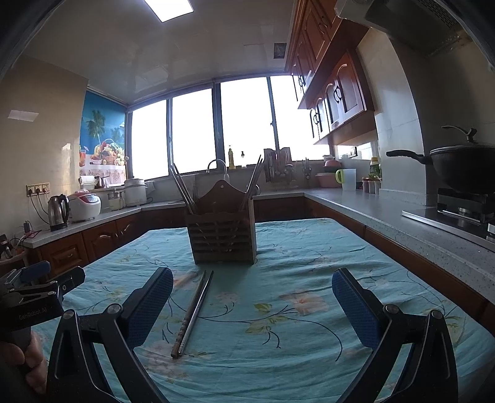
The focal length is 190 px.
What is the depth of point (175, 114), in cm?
208.9
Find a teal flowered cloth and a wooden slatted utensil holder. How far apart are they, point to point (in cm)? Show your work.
Teal flowered cloth: at (272, 336), depth: about 18.6 cm
Wooden slatted utensil holder: at (222, 234), depth: about 39.9 cm
Offset across the image: about 12.9 cm
Depth offset = 39.9 - 18.6 = 21.3 cm
Straight-line distance = sqrt(offset across the image^2 + depth offset^2) = sqrt(12.9^2 + 21.3^2) = 24.9 cm
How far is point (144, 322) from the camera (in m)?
0.07
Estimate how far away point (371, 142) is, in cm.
116.5
